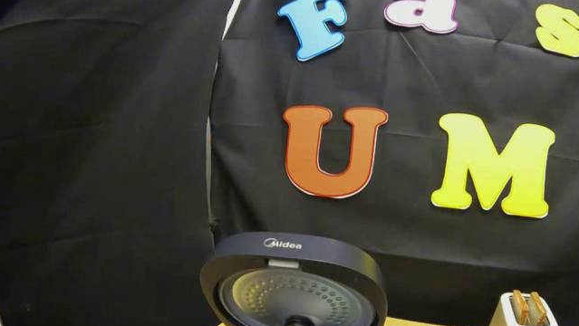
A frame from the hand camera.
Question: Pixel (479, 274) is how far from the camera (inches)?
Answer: Approximately 23 in

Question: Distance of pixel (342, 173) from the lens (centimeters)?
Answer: Approximately 82 cm

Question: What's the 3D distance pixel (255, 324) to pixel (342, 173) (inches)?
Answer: Approximately 22 in

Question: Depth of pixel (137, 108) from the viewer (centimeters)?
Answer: Approximately 76 cm

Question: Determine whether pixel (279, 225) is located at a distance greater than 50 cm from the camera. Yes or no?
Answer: Yes

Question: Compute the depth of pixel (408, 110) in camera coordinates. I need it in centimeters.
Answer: Approximately 75 cm

